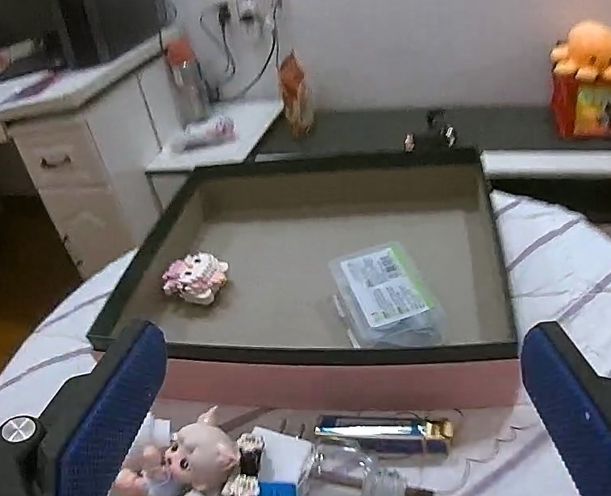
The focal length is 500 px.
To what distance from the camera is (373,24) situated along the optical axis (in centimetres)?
128.5

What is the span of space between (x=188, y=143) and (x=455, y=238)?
1093 millimetres

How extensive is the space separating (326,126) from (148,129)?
51.1 centimetres

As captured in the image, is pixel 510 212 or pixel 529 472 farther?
pixel 510 212

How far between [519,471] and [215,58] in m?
1.482

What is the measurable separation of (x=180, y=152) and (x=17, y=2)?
2.773 feet

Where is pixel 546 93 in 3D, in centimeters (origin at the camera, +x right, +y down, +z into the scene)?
(69.2, -43.5, 126.2)

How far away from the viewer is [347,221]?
46.7 cm

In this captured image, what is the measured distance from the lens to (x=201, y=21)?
1406 mm

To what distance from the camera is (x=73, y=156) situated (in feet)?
3.834

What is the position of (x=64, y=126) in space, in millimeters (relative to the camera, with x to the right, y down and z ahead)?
(-607, -289, 1114)

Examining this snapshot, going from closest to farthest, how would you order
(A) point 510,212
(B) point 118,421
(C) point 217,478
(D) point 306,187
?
(B) point 118,421
(C) point 217,478
(A) point 510,212
(D) point 306,187

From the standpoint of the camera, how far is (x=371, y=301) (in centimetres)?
33.2

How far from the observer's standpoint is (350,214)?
0.474 metres

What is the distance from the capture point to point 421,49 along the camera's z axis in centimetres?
129.2

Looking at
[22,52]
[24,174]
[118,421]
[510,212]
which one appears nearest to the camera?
[118,421]

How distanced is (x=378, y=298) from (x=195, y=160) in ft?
3.448

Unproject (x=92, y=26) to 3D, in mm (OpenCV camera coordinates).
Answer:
(-586, -576, 1154)

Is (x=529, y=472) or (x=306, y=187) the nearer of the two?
(x=529, y=472)

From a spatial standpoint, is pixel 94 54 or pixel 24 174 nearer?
pixel 94 54

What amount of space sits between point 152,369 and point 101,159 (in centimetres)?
119.0

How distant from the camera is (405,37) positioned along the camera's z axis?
50.60 inches

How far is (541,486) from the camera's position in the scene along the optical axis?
235mm
